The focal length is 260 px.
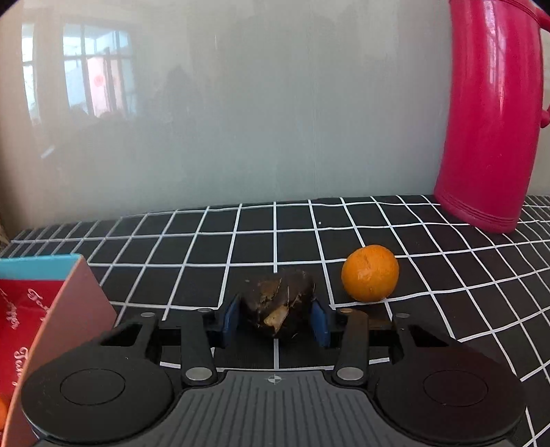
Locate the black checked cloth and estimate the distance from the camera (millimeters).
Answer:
[192,247], 230 millimeters

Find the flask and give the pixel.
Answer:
(492, 119)

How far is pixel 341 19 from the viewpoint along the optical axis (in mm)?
220

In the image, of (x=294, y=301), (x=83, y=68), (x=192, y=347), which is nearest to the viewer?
(x=192, y=347)

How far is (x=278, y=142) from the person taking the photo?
0.973 feet

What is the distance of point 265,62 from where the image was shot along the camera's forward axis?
0.818 feet

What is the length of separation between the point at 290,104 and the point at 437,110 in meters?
0.198

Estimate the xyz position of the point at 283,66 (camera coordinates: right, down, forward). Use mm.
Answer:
(9, -177, 252)

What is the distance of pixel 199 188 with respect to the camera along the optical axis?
32.1cm

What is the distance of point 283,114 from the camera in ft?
0.919

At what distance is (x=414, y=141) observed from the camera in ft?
0.963

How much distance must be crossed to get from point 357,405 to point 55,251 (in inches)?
13.73

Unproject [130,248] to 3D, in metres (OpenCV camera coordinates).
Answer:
(-0.147, 0.024, 0.233)

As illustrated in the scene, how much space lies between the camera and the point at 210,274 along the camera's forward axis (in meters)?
0.199

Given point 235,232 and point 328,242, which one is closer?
point 328,242

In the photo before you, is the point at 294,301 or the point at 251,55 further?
the point at 251,55

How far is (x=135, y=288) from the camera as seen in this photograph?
0.608 feet

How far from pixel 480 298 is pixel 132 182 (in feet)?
1.341

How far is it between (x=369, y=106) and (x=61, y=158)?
1.429 ft
